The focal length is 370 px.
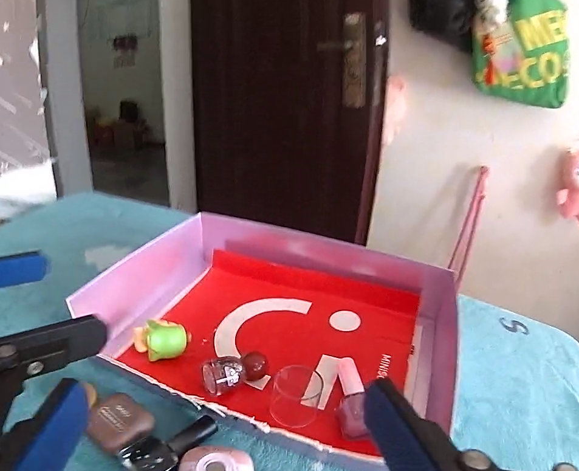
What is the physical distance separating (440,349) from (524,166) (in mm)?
1058

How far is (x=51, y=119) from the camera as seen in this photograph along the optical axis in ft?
6.23

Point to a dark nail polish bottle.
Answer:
(163,451)

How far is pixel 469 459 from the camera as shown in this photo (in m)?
0.07

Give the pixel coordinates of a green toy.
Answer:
(166, 340)

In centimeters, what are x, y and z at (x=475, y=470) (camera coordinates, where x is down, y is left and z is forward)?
(5.0, -4.5, 6.4)

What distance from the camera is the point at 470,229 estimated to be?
3.927ft

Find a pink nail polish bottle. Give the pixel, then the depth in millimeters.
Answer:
(353, 408), 258 millimeters

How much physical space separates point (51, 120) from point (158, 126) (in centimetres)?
224.8

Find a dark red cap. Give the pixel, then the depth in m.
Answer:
[255,365], 0.292 m

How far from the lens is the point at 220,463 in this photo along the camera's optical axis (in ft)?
0.67

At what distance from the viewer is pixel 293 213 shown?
124.7cm

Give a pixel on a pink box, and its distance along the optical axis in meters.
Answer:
(139, 284), 0.362 meters

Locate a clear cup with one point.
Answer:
[294,396]

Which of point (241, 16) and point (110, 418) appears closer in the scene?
point (110, 418)

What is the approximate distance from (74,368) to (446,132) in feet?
4.04

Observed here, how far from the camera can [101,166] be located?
11.868ft

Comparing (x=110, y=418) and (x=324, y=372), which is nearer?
(x=110, y=418)

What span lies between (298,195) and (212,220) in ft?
2.54

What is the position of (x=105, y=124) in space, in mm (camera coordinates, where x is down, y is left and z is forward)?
(-1429, 2194, 4049)

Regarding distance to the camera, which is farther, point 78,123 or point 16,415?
point 78,123

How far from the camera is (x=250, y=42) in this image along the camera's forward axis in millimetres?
1111

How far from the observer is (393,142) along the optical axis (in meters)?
1.25
